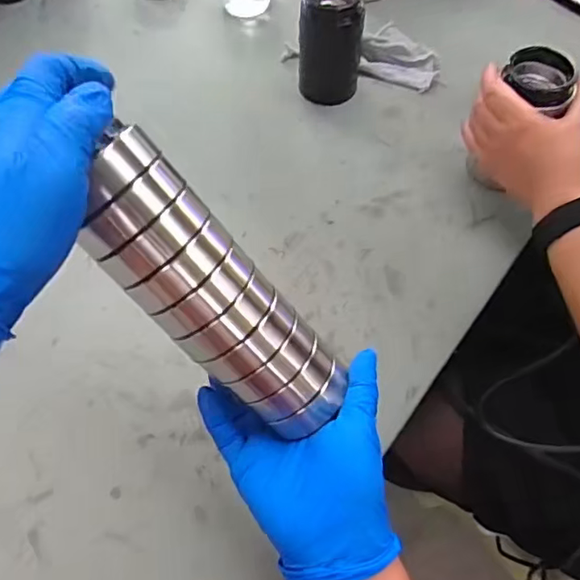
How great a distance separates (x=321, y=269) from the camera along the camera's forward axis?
511 millimetres

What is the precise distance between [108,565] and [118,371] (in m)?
0.15

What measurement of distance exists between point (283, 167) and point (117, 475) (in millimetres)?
333

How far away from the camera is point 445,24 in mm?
766

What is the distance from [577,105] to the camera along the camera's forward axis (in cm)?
47.4

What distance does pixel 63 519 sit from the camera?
39.3 cm

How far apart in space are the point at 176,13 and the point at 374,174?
0.35 m

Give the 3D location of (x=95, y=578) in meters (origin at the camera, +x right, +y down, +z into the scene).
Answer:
(-0.135, 0.201, 0.375)

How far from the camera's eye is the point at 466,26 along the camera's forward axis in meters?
0.75

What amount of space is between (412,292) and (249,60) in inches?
13.61

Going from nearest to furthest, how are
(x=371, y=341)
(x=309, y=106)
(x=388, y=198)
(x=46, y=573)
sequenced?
(x=46, y=573), (x=371, y=341), (x=388, y=198), (x=309, y=106)

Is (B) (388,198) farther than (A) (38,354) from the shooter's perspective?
Yes

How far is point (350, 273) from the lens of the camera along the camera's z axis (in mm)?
510

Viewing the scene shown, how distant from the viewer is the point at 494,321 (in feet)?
1.65

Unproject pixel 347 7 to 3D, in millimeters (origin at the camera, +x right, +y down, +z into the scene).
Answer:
(56, -269, 547)

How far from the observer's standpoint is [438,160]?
582 mm

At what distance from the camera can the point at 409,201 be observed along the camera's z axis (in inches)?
21.69

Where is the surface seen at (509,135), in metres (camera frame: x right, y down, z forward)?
(0.187, -0.130, 0.477)

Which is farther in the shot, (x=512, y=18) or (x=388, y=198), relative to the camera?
(x=512, y=18)

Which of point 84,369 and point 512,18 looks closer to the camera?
point 84,369

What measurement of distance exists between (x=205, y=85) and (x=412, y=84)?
23.0cm

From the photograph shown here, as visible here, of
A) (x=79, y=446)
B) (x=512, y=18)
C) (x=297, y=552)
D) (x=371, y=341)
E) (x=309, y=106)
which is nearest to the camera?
(x=297, y=552)

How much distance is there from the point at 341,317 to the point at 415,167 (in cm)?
19.6
